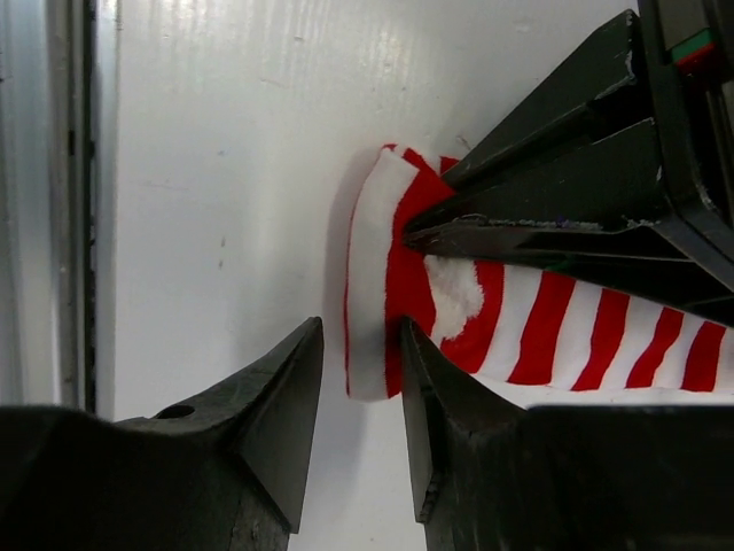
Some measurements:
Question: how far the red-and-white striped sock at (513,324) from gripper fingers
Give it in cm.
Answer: 6.4

